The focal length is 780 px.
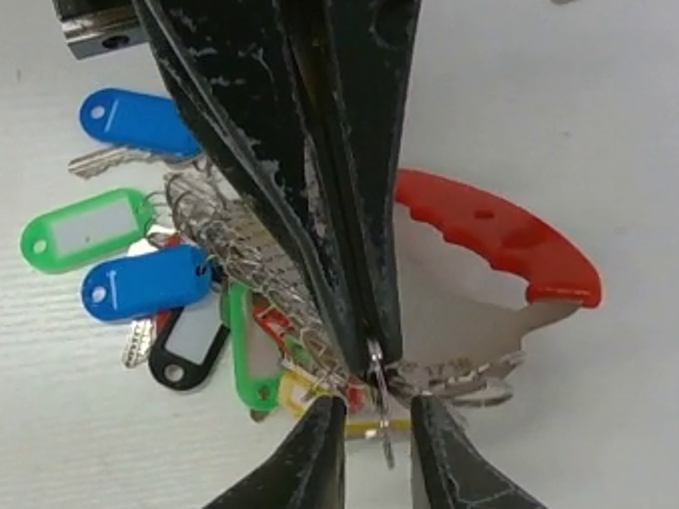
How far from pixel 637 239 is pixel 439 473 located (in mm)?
225

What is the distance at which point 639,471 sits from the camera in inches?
10.74

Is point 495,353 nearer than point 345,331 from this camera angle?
No

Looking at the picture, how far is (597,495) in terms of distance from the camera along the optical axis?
0.886 feet

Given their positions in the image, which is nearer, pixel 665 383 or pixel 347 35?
pixel 347 35

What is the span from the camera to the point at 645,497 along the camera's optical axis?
270 millimetres

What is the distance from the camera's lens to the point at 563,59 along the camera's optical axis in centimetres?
31.7

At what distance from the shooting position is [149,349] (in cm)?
28.1

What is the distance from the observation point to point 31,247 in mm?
291

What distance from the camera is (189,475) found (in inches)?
10.64

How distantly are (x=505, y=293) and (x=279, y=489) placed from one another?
20.6cm

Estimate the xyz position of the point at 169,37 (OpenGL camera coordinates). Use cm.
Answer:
(-2.5, 3.2, -12.2)

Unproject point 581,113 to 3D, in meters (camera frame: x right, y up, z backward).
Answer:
(0.097, 0.056, -0.311)

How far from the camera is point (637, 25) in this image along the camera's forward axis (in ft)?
1.057

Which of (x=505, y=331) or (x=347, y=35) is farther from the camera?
(x=505, y=331)

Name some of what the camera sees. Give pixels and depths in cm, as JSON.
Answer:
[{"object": "keys", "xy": [139, 283], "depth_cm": 27.9}]

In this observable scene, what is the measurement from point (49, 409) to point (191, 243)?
0.076 meters
